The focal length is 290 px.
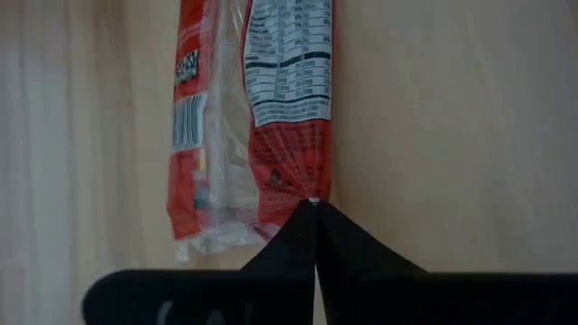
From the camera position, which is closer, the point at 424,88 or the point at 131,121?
the point at 424,88

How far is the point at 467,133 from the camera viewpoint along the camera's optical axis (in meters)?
0.138

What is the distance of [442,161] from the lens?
0.457ft

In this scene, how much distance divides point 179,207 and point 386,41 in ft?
0.439

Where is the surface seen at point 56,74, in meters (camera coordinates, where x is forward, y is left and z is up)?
(0.202, 0.164, 0.063)

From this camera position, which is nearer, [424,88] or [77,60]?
[424,88]

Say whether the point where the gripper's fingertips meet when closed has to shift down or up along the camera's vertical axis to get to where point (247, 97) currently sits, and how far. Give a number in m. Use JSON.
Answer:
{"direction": "up", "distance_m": 0.048}

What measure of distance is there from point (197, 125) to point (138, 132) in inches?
2.75

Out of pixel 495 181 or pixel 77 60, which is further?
pixel 77 60

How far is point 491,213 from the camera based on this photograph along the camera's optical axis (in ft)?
0.432

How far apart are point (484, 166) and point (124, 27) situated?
0.230m

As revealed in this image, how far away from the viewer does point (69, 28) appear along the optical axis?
0.672 ft

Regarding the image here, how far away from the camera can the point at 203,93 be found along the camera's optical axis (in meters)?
0.134

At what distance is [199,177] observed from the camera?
13.0cm

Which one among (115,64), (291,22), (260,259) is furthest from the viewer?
(115,64)

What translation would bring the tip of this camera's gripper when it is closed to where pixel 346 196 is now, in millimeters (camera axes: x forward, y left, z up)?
(37, -18, 3)

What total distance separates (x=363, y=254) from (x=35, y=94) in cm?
25.0

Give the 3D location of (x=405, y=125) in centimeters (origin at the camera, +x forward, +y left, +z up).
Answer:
(14.5, -5.7, 2.0)

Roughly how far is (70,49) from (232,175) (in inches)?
6.80

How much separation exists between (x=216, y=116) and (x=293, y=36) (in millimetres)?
48

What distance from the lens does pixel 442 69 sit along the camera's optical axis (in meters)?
0.145

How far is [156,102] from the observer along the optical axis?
0.180 metres

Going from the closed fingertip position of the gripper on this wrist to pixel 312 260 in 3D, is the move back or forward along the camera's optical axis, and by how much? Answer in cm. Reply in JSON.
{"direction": "back", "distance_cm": 4.6}

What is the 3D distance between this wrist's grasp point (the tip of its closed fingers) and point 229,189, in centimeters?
4.0

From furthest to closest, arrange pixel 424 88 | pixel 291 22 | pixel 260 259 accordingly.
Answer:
pixel 424 88 > pixel 291 22 > pixel 260 259

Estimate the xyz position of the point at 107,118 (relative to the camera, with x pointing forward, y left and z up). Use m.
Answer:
(0.186, 0.118, 0.030)

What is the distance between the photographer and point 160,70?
0.598 feet
